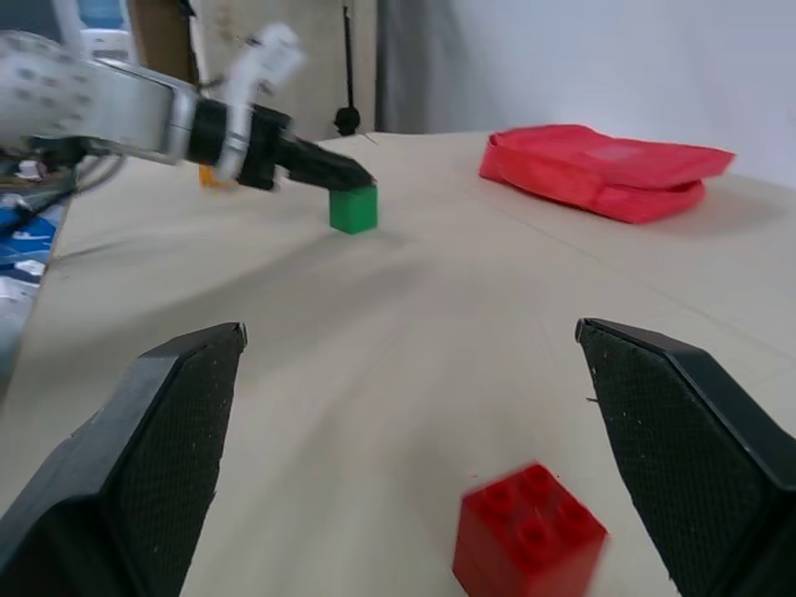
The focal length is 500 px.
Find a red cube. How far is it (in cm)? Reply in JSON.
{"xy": [530, 534], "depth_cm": 13.5}
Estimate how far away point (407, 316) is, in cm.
30.2
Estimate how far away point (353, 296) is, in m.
0.32
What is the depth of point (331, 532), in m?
0.17
